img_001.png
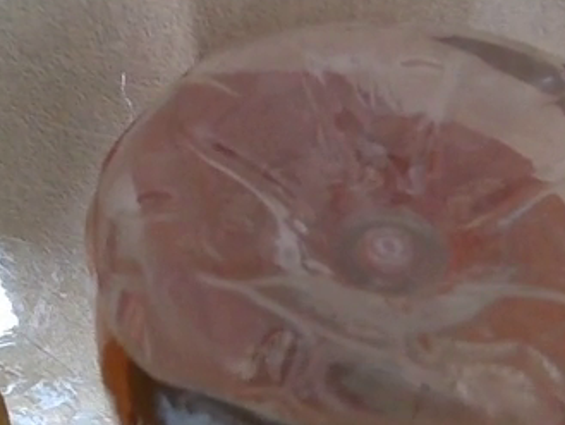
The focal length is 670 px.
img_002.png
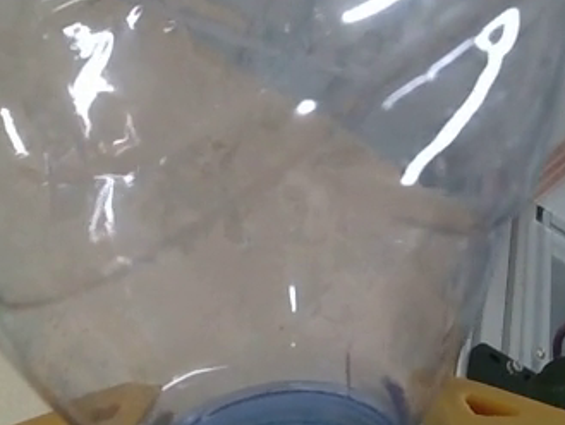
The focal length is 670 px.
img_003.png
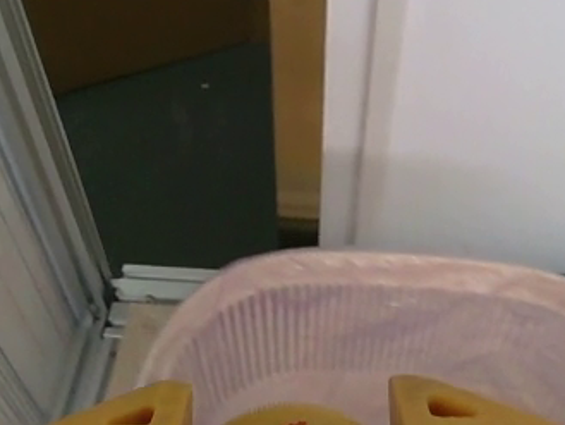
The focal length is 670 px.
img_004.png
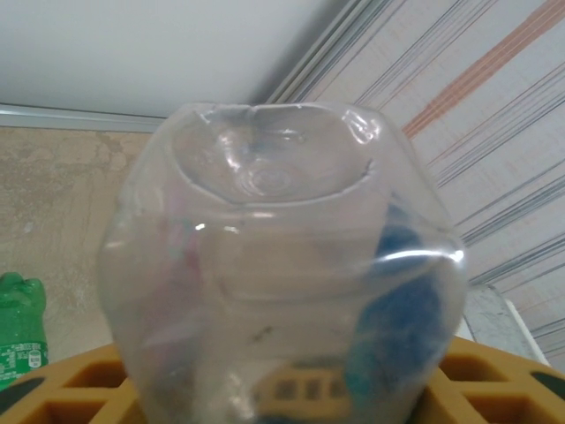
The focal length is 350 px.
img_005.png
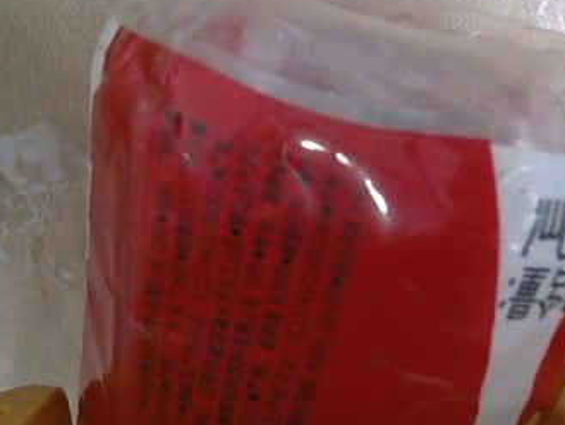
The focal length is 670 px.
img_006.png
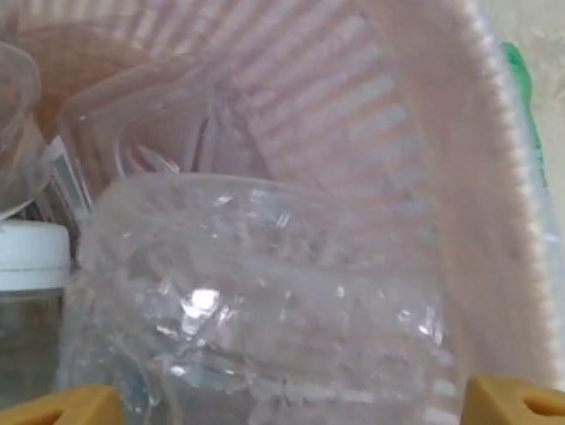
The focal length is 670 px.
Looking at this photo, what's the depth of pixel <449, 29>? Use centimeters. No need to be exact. About 11 cm.
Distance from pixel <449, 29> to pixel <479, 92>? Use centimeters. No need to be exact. About 1 cm.
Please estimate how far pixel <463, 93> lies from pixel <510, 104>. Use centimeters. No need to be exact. About 1 cm.
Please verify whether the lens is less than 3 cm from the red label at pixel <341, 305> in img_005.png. No.
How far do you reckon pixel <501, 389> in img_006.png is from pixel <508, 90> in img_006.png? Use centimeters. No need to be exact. About 5 cm.
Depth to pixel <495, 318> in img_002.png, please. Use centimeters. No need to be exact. About 59 cm.
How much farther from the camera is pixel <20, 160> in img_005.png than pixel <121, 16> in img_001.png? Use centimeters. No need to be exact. 3 cm.
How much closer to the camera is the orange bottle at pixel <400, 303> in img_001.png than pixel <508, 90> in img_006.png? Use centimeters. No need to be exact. 4 cm.
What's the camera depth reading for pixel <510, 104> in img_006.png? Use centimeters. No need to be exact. About 10 cm.
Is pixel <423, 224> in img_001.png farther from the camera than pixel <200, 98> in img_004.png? No.
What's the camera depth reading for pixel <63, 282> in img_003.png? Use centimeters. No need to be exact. About 64 cm.
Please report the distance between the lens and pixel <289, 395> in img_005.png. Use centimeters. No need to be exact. About 7 cm.
